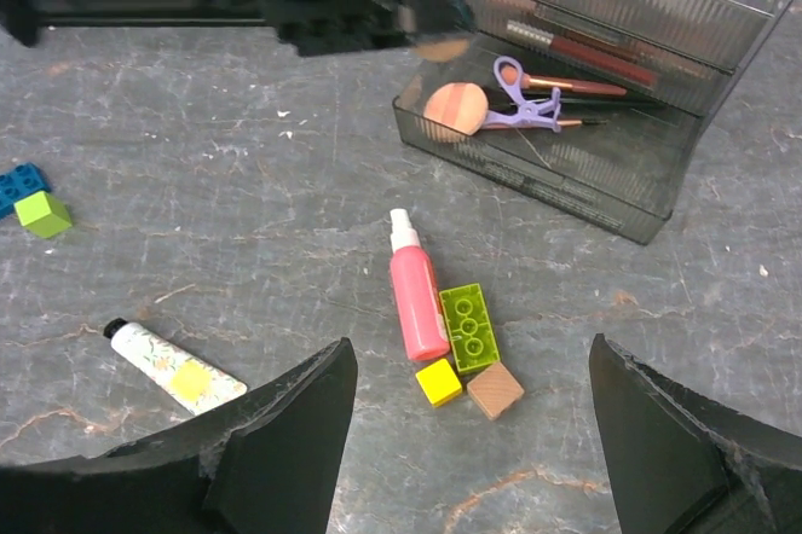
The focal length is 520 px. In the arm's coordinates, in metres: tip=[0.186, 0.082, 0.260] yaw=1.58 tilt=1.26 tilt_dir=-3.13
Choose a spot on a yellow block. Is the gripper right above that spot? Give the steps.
Yellow block: at (439, 381)
Going straight down, the gripper lands at: (474, 437)
Gap right in the image ≈ -0.025 m
Gap up in the image ≈ 0.037 m
Image right, in the arm's axes = (cos(yaw), sin(yaw)) = (cos(1.58), sin(1.58)) = (-0.009, 1.000)
Image up, in the arm's axes = (-sin(yaw), cos(yaw)) = (-1.000, -0.009)
Move = gap right × image right + gap up × image up = -0.025 × (-0.009, 1.000) + 0.037 × (-1.000, -0.009) = (-0.037, -0.025) m
Target = tip + move = (0.186, 0.082) + (-0.037, -0.025) = (0.149, 0.057) m
Length of the move = √((-0.037)² + (-0.025)²) = 0.045 m
Lined up (within 0.02 m)? 0.045 ≥ 0.02, so no
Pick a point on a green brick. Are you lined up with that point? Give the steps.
Green brick: at (467, 320)
Going straight down, the gripper lands at: (474, 437)
Gap right in the image ≈ -0.005 m
Gap up in the image ≈ 0.084 m
Image right, in the arm's axes = (cos(yaw), sin(yaw)) = (cos(1.58), sin(1.58)) = (-0.009, 1.000)
Image up, in the arm's axes = (-sin(yaw), cos(yaw)) = (-1.000, -0.009)
Move = gap right × image right + gap up × image up = -0.005 × (-0.009, 1.000) + 0.084 × (-1.000, -0.009) = (-0.084, -0.006) m
Target = tip + move = (0.186, 0.082) + (-0.084, -0.006) = (0.102, 0.076) m
Length of the move = √((-0.084)² + (-0.006)²) = 0.084 m
Lined up (within 0.02 m)? 0.084 ≥ 0.02, so no
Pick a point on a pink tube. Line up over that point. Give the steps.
Pink tube: at (425, 337)
Going straight down, the gripper lands at: (474, 437)
Gap right in the image ≈ -0.036 m
Gap up in the image ≈ 0.068 m
Image right, in the arm's axes = (cos(yaw), sin(yaw)) = (cos(1.58), sin(1.58)) = (-0.009, 1.000)
Image up, in the arm's axes = (-sin(yaw), cos(yaw)) = (-1.000, -0.009)
Move = gap right × image right + gap up × image up = -0.036 × (-0.009, 1.000) + 0.068 × (-1.000, -0.009) = (-0.068, -0.037) m
Target = tip + move = (0.186, 0.082) + (-0.068, -0.037) = (0.118, 0.045) m
Length of the move = √((-0.068)² + (-0.037)²) = 0.077 m
Lined up already (within 0.02 m)? 0.077 ≥ 0.02, so no
